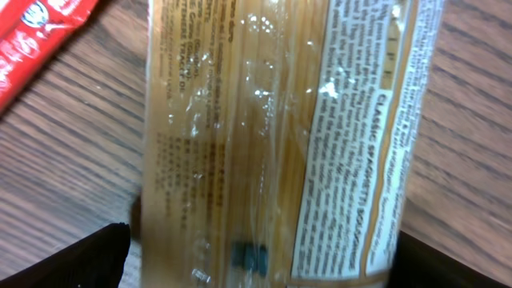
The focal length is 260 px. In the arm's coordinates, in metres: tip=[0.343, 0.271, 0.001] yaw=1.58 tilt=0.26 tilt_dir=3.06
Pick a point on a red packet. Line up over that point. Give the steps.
Red packet: at (40, 22)
Going straight down, the gripper lands at: (253, 238)
Offset right in the image ≈ -0.065 m
Offset up in the image ≈ 0.073 m
Image right, in the arm's axes = (cos(yaw), sin(yaw)) = (cos(1.58), sin(1.58)) = (-0.009, 1.000)
Image up, in the arm's axes = (-sin(yaw), cos(yaw)) = (-1.000, -0.009)
Move = offset right × image right + offset up × image up = -0.065 × (-0.009, 1.000) + 0.073 × (-1.000, -0.009) = (-0.072, -0.066) m
Goal = tip + move = (0.343, 0.271) + (-0.072, -0.066) = (0.271, 0.205) m
Distance to move = √((-0.072)² + (-0.066)²) = 0.098 m
Lined up before the move (within 0.02 m)? 0.098 ≥ 0.02, so no
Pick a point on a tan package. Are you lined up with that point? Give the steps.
Tan package: at (278, 175)
Going straight down, the gripper lands at: (253, 238)
Offset right in the image ≈ 0.006 m
Offset up in the image ≈ 0.031 m
Image right, in the arm's axes = (cos(yaw), sin(yaw)) = (cos(1.58), sin(1.58)) = (-0.009, 1.000)
Image up, in the arm's axes = (-sin(yaw), cos(yaw)) = (-1.000, -0.009)
Move = offset right × image right + offset up × image up = 0.006 × (-0.009, 1.000) + 0.031 × (-1.000, -0.009) = (-0.031, 0.006) m
Goal = tip + move = (0.343, 0.271) + (-0.031, 0.006) = (0.312, 0.277) m
Distance to move = √((-0.031)² + 0.006²) = 0.032 m
Lined up (within 0.02 m)? 0.032 ≥ 0.02, so no
